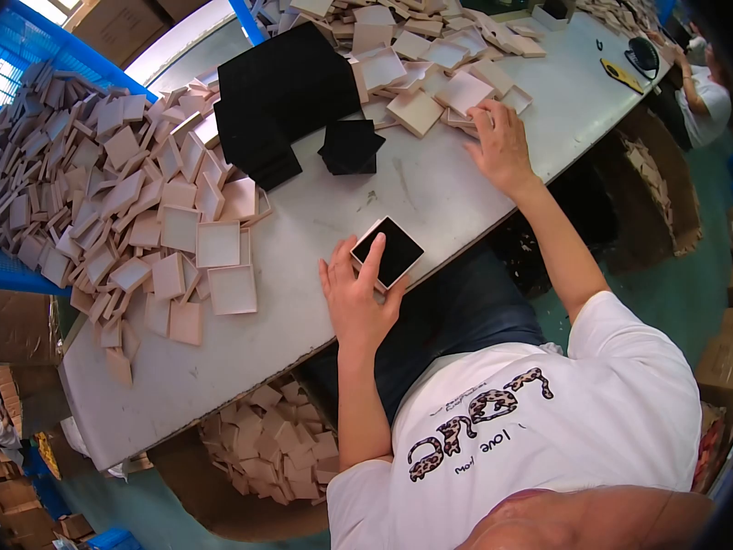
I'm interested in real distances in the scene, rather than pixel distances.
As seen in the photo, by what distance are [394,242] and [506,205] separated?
0.206 metres

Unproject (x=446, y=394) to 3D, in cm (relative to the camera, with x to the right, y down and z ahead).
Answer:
(11.0, 16.0, 34.9)

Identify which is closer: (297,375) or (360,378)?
(360,378)

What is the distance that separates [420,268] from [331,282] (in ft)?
0.429

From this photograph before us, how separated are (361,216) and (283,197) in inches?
5.46

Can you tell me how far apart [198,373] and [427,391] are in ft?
1.294

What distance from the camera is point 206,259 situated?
41.3 centimetres

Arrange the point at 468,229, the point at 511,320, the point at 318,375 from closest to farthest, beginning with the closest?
the point at 468,229
the point at 511,320
the point at 318,375

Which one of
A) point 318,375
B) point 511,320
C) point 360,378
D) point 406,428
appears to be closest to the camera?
point 406,428

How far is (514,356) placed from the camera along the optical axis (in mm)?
351

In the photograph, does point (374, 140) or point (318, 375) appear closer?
point (374, 140)

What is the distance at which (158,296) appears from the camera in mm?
409

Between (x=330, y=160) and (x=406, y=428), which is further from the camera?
(x=330, y=160)

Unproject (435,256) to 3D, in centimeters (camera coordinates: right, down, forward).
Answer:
(10.4, -2.8, 41.4)

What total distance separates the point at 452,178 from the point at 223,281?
1.319 ft

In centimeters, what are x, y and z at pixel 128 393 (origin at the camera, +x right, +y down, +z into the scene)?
(-54.6, 27.7, 43.8)

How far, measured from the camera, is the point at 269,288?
1.413ft

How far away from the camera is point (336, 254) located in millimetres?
398

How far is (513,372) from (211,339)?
465 millimetres

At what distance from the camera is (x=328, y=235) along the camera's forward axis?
0.434 meters

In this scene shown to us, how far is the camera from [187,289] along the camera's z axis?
41.9cm

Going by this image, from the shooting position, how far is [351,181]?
0.440 meters

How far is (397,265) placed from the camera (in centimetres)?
38.8
